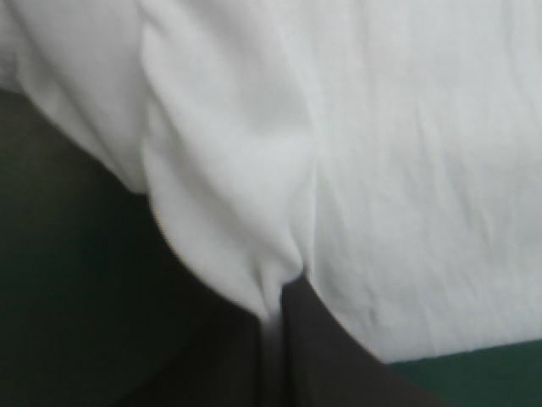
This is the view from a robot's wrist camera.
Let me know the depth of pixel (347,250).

I'd say 11.3 centimetres.

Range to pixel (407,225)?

Maybe 11.5 centimetres.

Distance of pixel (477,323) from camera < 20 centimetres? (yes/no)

Yes.

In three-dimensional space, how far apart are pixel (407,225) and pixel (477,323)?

Approximately 3.7 centimetres.

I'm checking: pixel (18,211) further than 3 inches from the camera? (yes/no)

Yes.

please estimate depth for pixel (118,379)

I'd estimate 11.6 centimetres.

